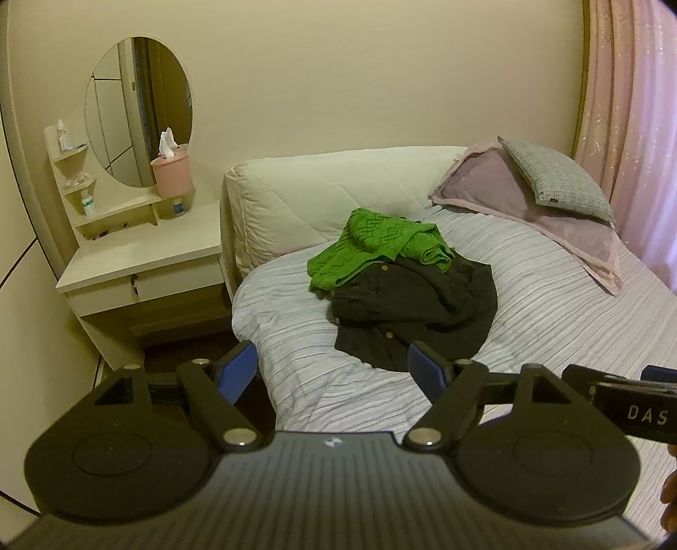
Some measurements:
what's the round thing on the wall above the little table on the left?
a mirror
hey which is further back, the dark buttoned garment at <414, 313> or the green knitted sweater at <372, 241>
the green knitted sweater
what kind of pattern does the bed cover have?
it has thin stripes running across a pale background.
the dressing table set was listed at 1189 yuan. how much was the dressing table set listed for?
it was listed at 1189 yuan.
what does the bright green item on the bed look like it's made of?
it looks like it's made of knitted yarn.
